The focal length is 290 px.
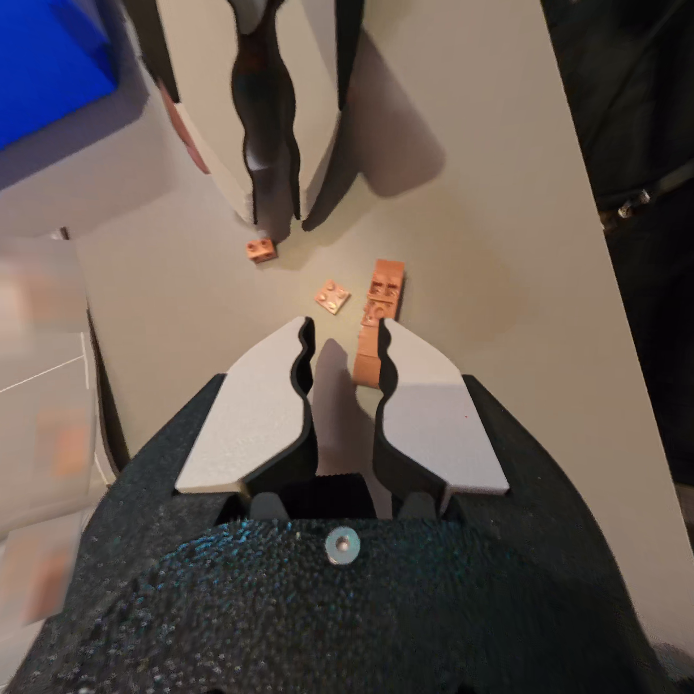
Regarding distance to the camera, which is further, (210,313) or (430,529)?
(210,313)

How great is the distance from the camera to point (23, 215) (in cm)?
20.9

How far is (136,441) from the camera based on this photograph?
0.184 meters

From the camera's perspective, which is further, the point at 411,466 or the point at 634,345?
the point at 634,345

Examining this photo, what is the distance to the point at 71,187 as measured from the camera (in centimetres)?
20.6

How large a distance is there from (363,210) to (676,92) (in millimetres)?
156

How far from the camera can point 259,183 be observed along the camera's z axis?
0.189 metres

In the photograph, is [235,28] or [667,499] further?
[667,499]

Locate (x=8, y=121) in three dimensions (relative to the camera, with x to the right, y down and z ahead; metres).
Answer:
(-0.232, -0.155, 0.200)

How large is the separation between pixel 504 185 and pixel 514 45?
88mm

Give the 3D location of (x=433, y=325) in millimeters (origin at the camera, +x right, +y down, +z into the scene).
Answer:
(50, -12, 168)

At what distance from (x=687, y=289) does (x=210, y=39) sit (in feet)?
0.810

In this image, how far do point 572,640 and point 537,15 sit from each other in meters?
0.287

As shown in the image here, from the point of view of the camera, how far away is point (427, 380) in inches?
3.56

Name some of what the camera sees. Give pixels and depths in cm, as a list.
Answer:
- small orange brick [261, 250]: 17.6 cm

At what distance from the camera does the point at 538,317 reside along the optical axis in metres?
0.161

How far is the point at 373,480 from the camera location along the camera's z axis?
0.541 feet

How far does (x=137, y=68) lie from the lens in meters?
0.208
